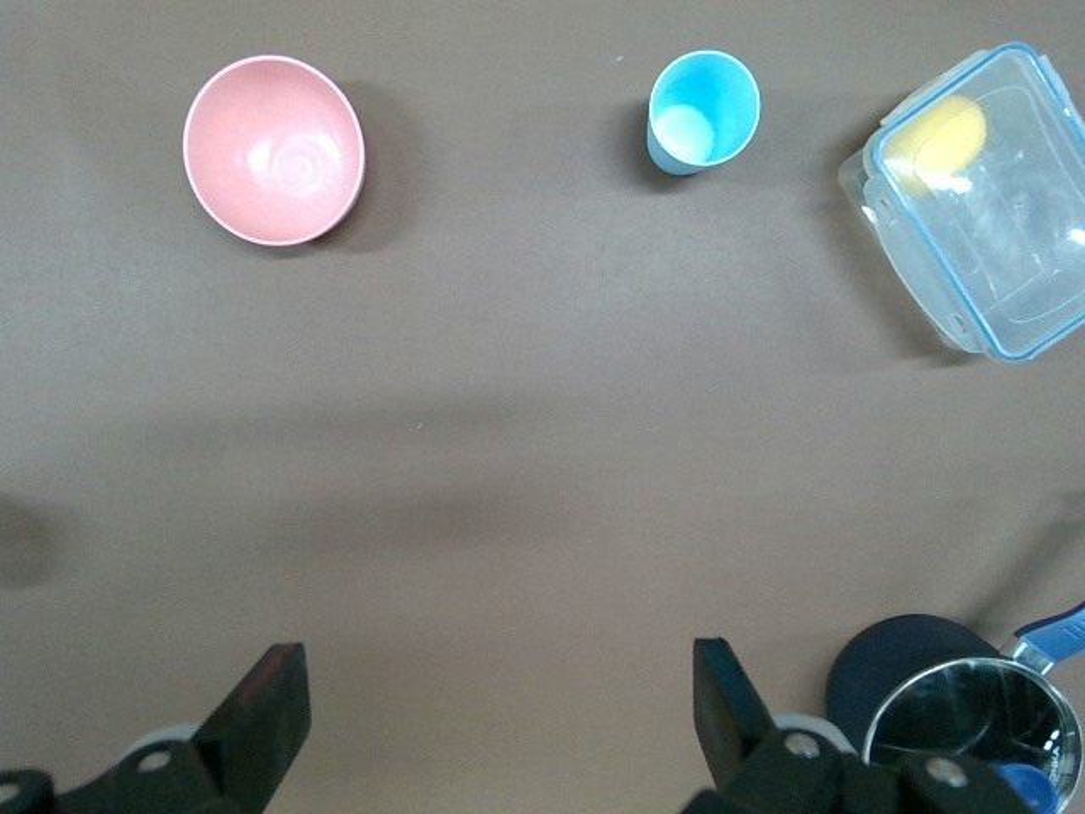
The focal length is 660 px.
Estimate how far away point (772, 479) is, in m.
0.57
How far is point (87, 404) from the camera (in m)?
0.56
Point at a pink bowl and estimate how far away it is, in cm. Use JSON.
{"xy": [273, 134], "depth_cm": 51.7}
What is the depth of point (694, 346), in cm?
55.3
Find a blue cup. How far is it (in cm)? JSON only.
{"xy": [706, 97], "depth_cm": 49.7}
